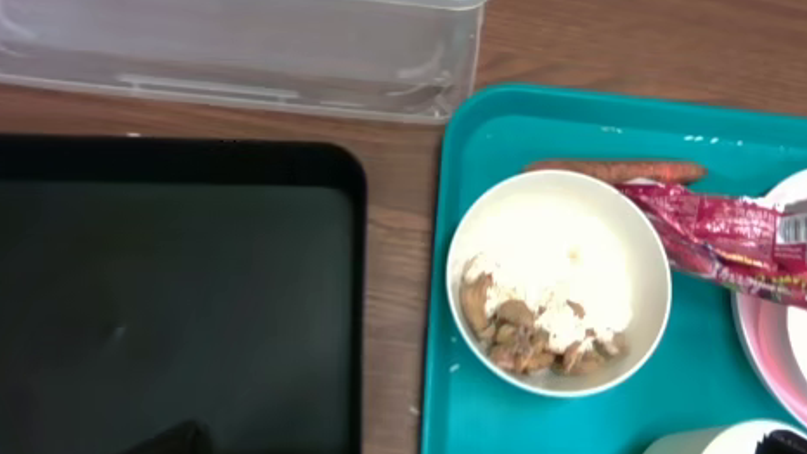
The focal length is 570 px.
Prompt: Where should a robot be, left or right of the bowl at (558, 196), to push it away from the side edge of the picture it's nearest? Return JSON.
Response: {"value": "right"}

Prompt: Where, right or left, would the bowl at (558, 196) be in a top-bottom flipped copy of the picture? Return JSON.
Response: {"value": "right"}

